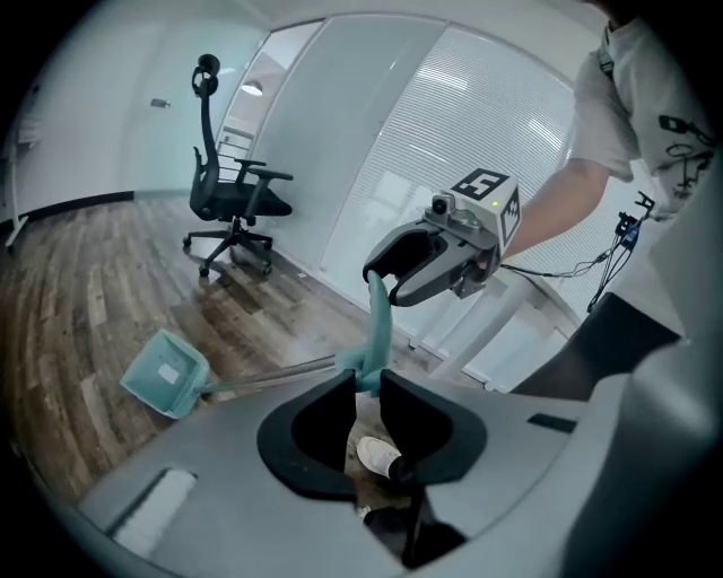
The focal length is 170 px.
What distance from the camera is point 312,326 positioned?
922 millimetres

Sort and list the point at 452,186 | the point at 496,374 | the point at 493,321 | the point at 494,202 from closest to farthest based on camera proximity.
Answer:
1. the point at 494,202
2. the point at 452,186
3. the point at 493,321
4. the point at 496,374

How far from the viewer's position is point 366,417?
62.7 cm

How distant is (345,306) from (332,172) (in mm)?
976

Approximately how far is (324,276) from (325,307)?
32.0 centimetres

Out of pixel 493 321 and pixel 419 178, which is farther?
pixel 419 178

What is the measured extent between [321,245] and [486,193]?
48.60 inches

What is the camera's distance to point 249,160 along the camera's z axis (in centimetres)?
94.0

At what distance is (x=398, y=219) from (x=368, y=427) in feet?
3.735

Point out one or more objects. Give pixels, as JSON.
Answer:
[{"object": "teal pan", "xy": [165, 376]}]

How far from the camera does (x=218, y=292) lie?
30.35 inches

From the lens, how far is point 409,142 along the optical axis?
2.852 feet

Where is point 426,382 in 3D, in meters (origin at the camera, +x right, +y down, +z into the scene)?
(0.032, 0.049, 0.078)

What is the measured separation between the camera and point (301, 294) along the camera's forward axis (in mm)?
1105

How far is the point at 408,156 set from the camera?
0.902 metres

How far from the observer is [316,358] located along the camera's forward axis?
773 mm

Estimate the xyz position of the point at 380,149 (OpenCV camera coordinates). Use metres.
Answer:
(0.111, -0.901, 0.937)

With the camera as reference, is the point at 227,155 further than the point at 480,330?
Yes
